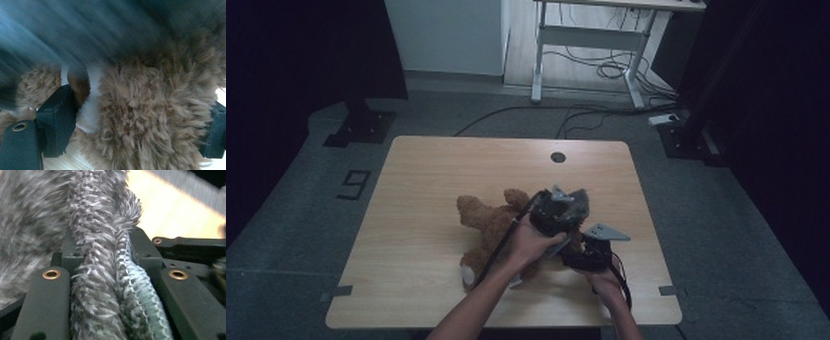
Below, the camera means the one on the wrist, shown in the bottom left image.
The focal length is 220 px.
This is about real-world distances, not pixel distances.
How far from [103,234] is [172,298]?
0.131 feet

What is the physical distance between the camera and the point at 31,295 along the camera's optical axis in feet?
0.214

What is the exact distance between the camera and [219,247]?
15.0cm

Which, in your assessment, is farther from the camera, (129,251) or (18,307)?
(129,251)

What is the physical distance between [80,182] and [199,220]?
259mm

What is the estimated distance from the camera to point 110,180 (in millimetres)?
113

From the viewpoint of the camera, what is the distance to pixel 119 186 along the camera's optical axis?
0.382ft

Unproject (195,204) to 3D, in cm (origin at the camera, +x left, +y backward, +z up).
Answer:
(-12.7, -34.4, 7.9)

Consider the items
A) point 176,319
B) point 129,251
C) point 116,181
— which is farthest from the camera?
point 116,181

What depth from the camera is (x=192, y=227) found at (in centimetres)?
31.6

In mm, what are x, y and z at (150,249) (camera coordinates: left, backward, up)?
(-15, -94, 3)

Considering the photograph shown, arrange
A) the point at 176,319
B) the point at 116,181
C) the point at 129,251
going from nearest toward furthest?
the point at 176,319, the point at 129,251, the point at 116,181

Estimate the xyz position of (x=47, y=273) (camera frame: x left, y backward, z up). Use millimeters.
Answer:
(24, -78, -7)

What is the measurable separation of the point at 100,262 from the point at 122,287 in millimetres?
13

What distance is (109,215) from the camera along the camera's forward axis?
0.101m

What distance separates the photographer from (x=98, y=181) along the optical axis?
0.109 meters

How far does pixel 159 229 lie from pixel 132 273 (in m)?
0.229

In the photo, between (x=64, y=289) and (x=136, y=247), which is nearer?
(x=64, y=289)

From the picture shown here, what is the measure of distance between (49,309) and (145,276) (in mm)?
37

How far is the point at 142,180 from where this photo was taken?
13.55 inches

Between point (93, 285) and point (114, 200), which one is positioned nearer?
point (93, 285)

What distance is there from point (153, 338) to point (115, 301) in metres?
0.017

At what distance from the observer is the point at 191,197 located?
352 mm
